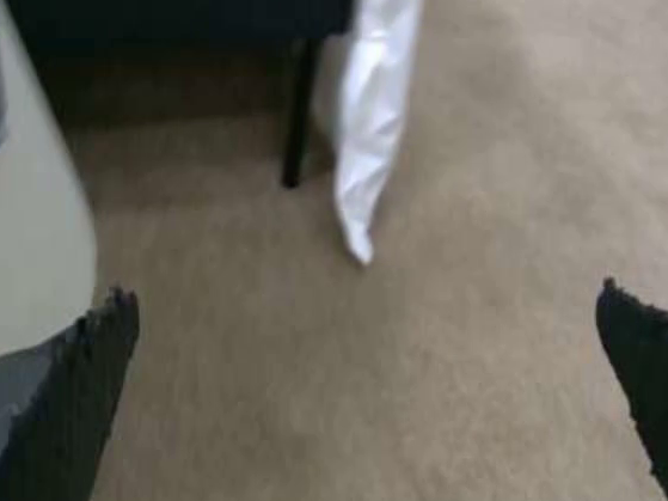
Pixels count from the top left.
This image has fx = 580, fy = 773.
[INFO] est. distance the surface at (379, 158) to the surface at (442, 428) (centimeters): 26.3
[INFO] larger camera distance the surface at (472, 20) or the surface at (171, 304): surface at (472, 20)
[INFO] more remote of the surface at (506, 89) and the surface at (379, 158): surface at (506, 89)
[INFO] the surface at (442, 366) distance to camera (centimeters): 71.1
